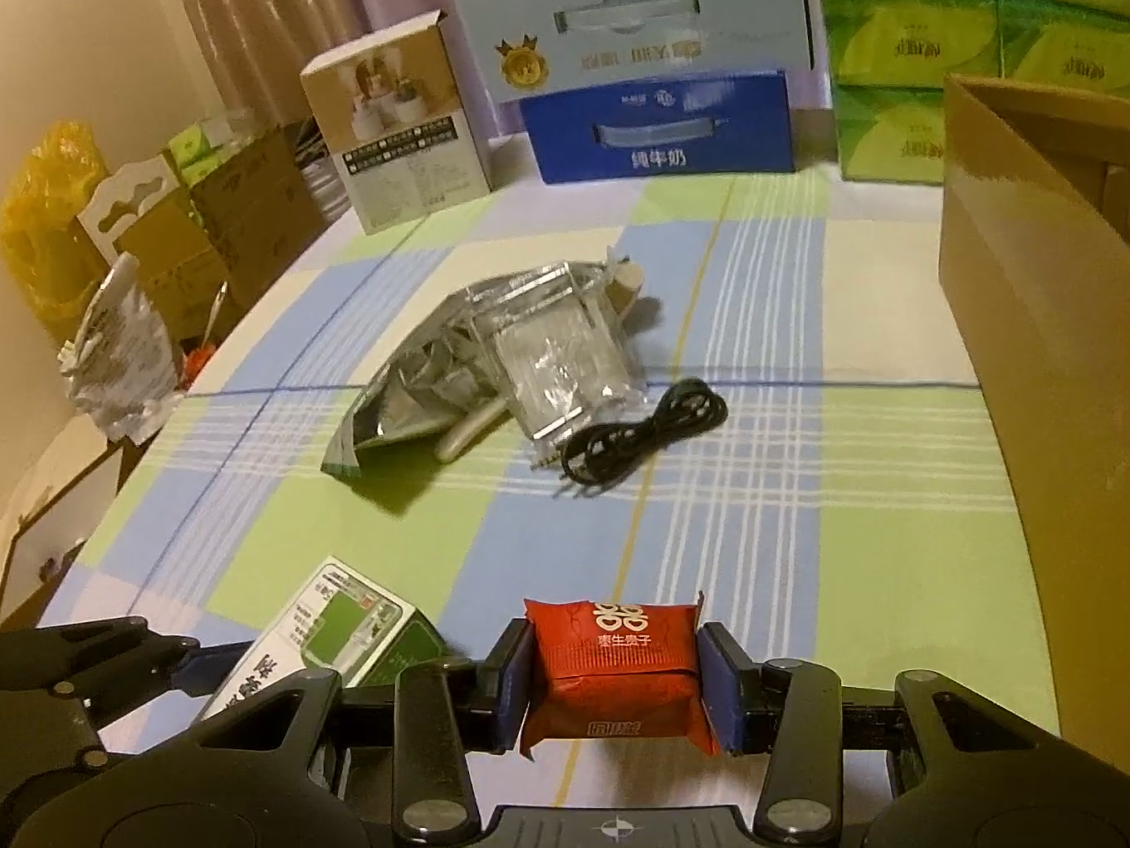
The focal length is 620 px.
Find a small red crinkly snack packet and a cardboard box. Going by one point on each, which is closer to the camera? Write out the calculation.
Small red crinkly snack packet: at (615, 672), depth: about 12.7 cm
Cardboard box: at (666, 4), depth: about 35.9 cm
Compare the depths: 12.7 < 35.9
Closer to the camera: small red crinkly snack packet
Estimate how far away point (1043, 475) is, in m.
0.186
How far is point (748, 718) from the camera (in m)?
0.094
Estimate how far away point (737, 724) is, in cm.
9.6
